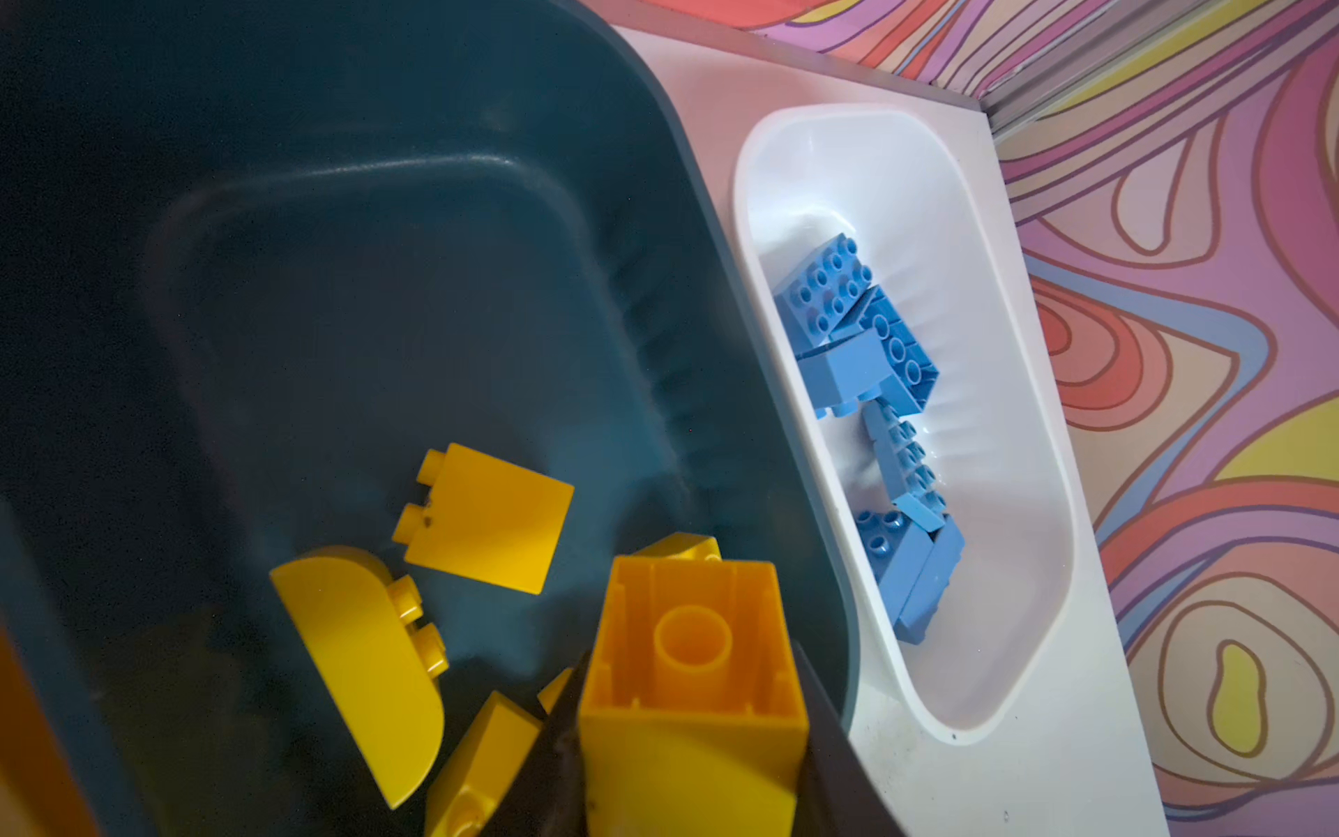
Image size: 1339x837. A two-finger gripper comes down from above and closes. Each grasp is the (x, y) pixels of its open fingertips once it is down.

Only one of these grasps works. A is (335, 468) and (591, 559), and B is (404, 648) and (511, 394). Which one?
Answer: A

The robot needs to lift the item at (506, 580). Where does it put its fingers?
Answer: [[373, 494], [566, 534]]

